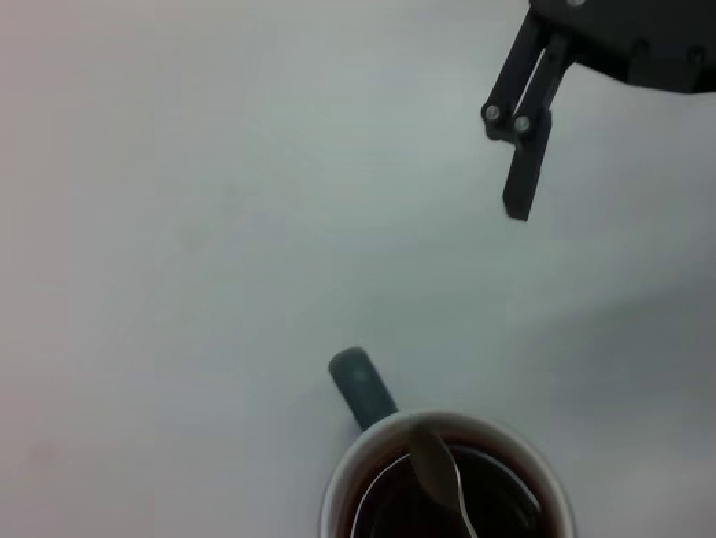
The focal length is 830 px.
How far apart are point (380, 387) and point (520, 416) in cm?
8.5

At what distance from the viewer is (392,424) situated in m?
0.274

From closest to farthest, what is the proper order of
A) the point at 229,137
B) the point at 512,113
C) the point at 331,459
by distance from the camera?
the point at 512,113, the point at 331,459, the point at 229,137

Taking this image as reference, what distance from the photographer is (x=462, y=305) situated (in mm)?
374

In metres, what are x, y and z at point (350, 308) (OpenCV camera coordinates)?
(-0.003, 0.018, 0.379)

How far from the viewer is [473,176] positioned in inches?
15.53

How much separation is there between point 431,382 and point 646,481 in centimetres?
9.3

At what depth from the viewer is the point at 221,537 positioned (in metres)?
0.353

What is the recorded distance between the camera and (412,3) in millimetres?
432

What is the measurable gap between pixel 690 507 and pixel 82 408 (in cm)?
26.1

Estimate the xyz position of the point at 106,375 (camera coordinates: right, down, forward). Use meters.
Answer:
(-0.117, 0.049, 0.384)

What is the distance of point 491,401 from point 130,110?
234mm

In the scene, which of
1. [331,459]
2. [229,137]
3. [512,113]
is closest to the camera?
[512,113]

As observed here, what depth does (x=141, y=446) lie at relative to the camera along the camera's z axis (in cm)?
37.1

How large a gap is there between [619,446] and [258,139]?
0.218m

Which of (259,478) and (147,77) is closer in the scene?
(259,478)

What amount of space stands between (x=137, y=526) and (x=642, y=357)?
0.226 metres

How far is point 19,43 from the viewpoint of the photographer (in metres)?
0.454

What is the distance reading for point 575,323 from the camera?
365 millimetres

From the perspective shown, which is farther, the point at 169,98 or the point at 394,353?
the point at 169,98

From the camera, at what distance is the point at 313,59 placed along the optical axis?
0.428 m

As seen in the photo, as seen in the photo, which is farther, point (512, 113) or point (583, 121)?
point (583, 121)

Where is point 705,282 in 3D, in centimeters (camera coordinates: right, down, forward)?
(14.7, 0.6, 36.5)
